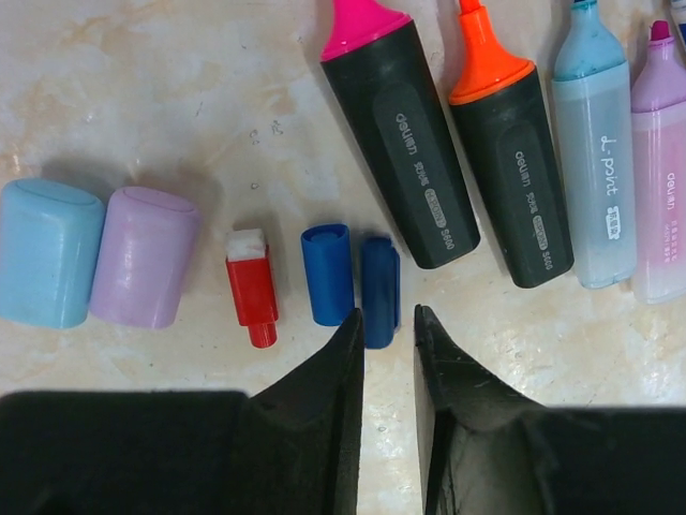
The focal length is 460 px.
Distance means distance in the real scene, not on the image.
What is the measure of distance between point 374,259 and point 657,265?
0.352 ft

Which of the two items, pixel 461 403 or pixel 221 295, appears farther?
pixel 221 295

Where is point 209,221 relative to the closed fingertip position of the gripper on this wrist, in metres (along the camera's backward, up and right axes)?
(-0.003, 0.031, -0.058)

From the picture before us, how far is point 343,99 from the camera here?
0.421 feet

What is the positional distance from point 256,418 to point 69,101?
5.10 inches

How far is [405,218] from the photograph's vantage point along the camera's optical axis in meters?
0.145

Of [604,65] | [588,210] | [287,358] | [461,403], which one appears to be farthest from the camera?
[287,358]

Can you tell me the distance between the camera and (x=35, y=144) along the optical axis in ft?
0.448

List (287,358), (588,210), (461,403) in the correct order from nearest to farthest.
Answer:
(461,403) → (588,210) → (287,358)

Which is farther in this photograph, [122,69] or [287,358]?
[287,358]

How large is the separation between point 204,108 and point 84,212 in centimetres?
4.3

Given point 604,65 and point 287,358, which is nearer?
point 604,65

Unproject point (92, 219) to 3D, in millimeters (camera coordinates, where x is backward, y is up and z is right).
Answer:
(-131, 10, -66)

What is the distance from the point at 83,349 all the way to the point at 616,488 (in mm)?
172

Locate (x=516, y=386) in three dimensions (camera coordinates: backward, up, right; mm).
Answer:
(-196, -57, 76)

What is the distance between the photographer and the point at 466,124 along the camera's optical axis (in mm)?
133

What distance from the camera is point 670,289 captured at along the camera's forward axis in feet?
0.547

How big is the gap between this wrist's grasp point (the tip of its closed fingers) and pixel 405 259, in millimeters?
25

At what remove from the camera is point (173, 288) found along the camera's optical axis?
0.464 feet

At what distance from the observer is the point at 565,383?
0.199m

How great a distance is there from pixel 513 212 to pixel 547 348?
0.247ft

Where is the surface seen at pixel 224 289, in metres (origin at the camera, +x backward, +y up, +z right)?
(-0.161, -0.011, -0.039)

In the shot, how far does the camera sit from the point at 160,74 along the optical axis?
0.433 feet

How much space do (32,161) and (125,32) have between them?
1.78 inches

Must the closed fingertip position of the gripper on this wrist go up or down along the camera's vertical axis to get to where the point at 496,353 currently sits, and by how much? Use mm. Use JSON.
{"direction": "down", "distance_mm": 21}

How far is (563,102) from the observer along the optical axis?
0.136m

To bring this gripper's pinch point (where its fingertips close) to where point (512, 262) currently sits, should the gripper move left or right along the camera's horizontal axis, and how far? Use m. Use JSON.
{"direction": "right", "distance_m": 0.044}
